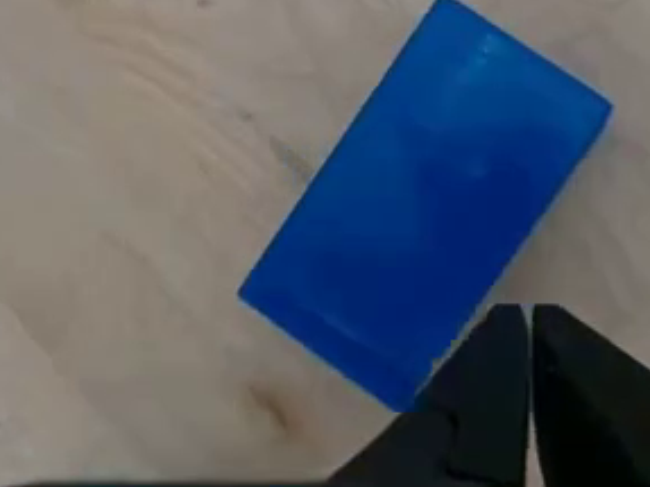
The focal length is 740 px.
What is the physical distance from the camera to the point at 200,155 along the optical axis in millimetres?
142

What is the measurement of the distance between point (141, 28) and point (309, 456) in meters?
0.086

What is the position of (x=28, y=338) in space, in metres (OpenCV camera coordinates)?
(-0.055, 0.018, 0.152)

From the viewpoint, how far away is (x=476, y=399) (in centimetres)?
7.3

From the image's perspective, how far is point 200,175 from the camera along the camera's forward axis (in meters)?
0.143

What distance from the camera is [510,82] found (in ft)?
0.375

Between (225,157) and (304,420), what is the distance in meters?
0.051

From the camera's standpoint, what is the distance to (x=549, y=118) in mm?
113

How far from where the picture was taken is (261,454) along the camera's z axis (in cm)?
14.3

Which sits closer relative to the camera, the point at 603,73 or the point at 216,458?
the point at 603,73

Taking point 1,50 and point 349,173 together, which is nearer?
point 349,173

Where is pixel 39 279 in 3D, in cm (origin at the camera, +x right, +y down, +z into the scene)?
(-5.3, 0.7, 15.1)

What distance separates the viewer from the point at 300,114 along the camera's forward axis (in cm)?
13.7

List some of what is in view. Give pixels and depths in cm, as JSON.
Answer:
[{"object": "dark blue block", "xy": [424, 200], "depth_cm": 11.7}]

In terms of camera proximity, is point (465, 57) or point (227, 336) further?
point (227, 336)

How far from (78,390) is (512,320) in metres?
0.090

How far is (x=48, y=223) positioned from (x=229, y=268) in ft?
0.119

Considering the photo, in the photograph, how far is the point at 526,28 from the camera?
0.127 metres
